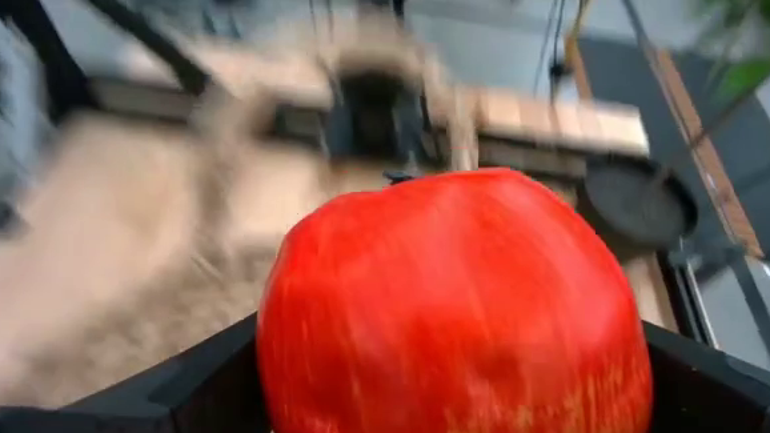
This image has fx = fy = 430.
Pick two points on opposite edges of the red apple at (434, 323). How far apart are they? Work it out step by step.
True size: about 6.9 cm
Endpoints: (259, 323), (640, 323)
Size in pixels = 640 - 259 = 381 px
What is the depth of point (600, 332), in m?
0.070
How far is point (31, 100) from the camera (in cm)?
46.0
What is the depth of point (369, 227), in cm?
7.9
